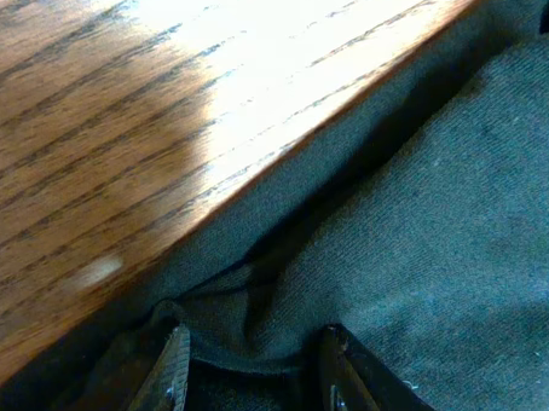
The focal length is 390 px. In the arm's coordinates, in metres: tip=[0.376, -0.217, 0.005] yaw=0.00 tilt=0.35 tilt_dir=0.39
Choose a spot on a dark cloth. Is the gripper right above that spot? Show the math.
Dark cloth: at (450, 224)
Where the gripper would land: (247, 325)
Error right in the image ≈ 0.058 m
Error up in the image ≈ 0.022 m
Image right, in the arm's axes = (cos(yaw), sin(yaw)) = (cos(0.00), sin(0.00)) = (1.000, 0.000)
Image up, in the arm's axes = (-sin(yaw), cos(yaw)) = (0.000, 1.000)
Move = error right * image right + error up * image up = 0.058 * (1.000, 0.000) + 0.022 * (0.000, 1.000) = (0.058, 0.022) m
Goal = tip + move = (0.376, -0.217) + (0.058, 0.022) = (0.434, -0.195) m
Distance to move = sqrt(0.058^2 + 0.022^2) = 0.062 m
Lined up (within 0.02 m)? 0.062 >= 0.02, so no
